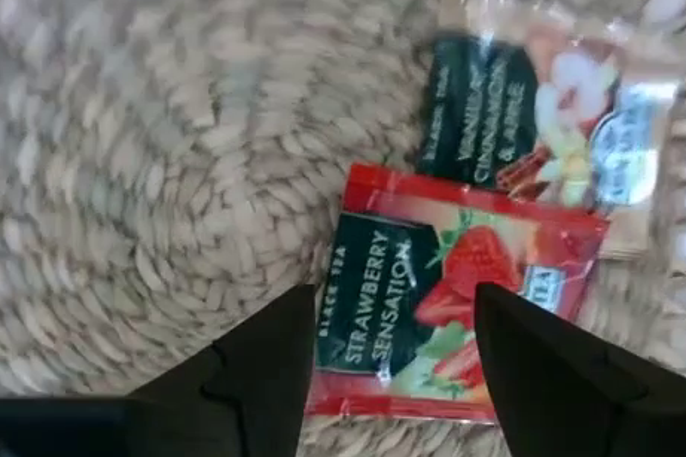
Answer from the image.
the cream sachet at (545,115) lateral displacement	4.1 cm to the right.
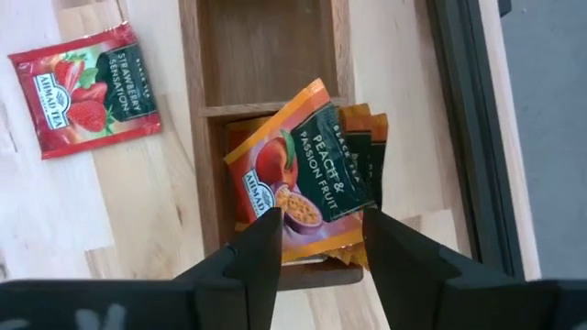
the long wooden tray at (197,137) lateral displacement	5.6 cm to the left.
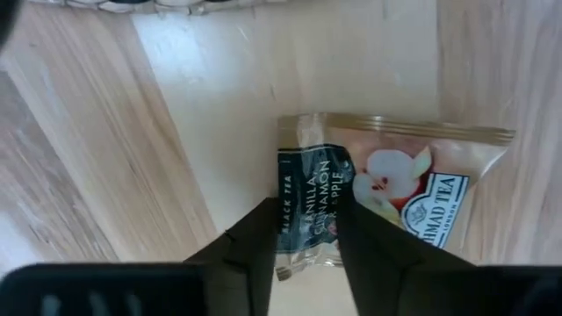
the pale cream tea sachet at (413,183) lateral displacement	2.9 cm to the right.
